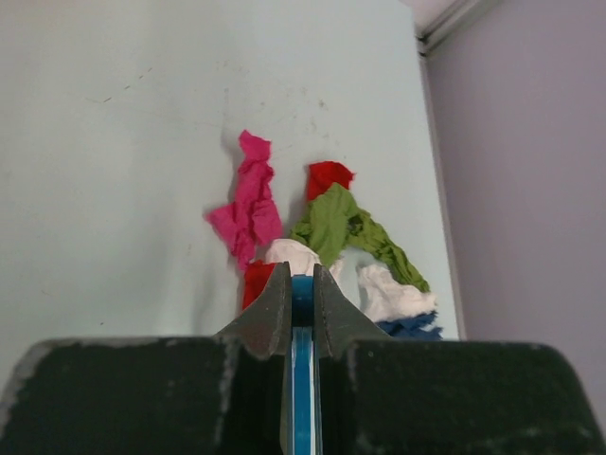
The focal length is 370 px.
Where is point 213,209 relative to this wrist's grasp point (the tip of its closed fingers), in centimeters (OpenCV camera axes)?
(-7.2, -3.3, 13.9)

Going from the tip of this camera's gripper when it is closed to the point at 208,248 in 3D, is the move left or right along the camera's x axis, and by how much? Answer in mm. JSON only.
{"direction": "left", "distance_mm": 73}

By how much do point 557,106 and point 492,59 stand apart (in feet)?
0.414

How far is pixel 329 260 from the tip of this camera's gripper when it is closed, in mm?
158

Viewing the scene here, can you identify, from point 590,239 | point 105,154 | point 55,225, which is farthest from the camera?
point 590,239

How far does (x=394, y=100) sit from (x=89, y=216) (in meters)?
0.364

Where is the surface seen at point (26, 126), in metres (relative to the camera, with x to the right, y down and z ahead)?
(-0.181, -0.067, 0.236)

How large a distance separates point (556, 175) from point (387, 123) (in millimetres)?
196

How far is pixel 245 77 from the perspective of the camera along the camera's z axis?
0.343 meters

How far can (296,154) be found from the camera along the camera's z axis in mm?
349

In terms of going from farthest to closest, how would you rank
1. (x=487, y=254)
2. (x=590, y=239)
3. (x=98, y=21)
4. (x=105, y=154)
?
(x=487, y=254), (x=590, y=239), (x=98, y=21), (x=105, y=154)

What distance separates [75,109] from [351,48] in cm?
31.4

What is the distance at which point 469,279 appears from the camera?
18.89 inches

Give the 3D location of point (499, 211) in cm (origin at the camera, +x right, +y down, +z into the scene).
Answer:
(24.0, -2.3, 46.0)

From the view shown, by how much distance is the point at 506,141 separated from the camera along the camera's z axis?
46.7 centimetres

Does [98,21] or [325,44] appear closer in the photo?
[98,21]

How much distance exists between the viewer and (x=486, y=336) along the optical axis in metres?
0.450

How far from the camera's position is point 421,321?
1.148 feet

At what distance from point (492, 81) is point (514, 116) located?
67 millimetres

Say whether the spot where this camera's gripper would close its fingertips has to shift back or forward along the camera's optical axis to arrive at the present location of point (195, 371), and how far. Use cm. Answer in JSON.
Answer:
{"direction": "back", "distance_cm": 11.6}

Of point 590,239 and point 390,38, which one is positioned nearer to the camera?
point 590,239

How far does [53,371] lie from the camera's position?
0.033 meters

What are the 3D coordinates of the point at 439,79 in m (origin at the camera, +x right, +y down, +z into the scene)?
(0.207, -0.235, 0.574)

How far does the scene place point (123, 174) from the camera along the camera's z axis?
0.260 meters

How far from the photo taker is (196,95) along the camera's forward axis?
1.014 feet

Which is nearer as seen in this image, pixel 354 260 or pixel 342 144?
pixel 354 260

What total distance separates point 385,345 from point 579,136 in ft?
1.551
